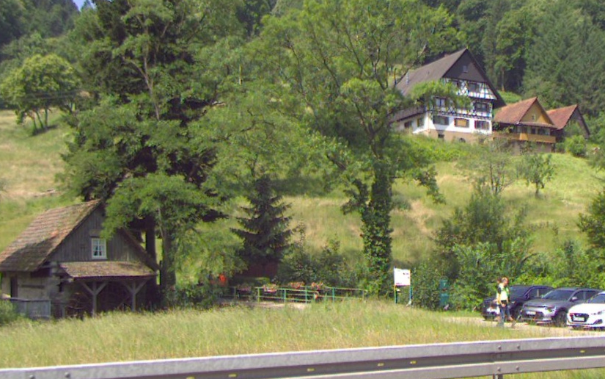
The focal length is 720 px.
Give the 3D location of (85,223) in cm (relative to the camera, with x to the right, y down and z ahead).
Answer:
(-1180, 183, 3963)

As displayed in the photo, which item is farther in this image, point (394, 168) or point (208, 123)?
point (394, 168)

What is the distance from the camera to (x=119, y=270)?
3860 cm

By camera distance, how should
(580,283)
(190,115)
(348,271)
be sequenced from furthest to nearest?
(348,271) → (190,115) → (580,283)

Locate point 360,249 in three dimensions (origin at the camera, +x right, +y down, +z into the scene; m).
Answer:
(4.91, 4.88, 60.64)

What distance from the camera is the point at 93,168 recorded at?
42.5m

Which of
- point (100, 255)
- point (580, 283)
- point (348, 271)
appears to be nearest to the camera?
point (580, 283)

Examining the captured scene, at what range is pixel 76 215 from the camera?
130ft

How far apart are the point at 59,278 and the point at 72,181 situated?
506 centimetres

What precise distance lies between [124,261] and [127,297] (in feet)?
6.39

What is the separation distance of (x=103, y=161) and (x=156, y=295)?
8.28m

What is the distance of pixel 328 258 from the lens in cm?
4735

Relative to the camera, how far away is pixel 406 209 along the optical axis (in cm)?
7337

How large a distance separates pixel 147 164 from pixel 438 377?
1597 inches

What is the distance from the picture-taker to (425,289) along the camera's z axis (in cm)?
3950

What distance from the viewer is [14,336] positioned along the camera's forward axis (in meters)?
18.3

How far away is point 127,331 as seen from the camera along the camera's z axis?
19.9 metres

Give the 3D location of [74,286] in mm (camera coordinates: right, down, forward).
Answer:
(-12283, 5043, 38878)

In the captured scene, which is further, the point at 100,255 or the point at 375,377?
the point at 100,255

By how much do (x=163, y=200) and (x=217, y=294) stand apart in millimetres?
9031

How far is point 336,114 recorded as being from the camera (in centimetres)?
5413

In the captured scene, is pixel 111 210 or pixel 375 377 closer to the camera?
pixel 375 377

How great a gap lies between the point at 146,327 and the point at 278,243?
26.1 meters
